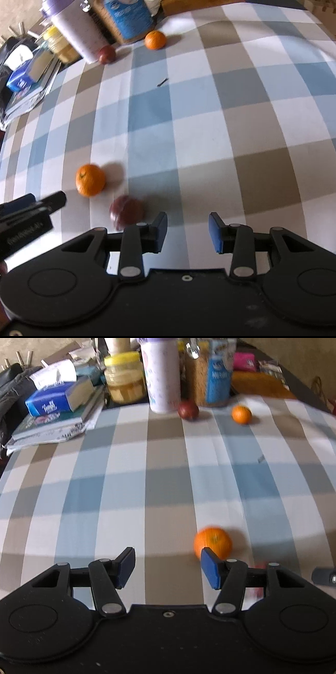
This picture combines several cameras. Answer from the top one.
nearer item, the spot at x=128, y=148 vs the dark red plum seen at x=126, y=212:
the dark red plum seen at x=126, y=212
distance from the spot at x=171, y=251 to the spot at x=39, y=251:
24.4 cm
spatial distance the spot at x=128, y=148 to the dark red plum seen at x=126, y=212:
9.1 cm
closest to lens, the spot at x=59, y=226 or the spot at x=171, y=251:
the spot at x=171, y=251
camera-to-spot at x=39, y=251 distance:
25.7 cm
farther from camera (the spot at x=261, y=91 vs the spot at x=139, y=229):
the spot at x=261, y=91
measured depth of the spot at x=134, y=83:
28.5 cm
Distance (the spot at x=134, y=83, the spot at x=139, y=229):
25.5 cm
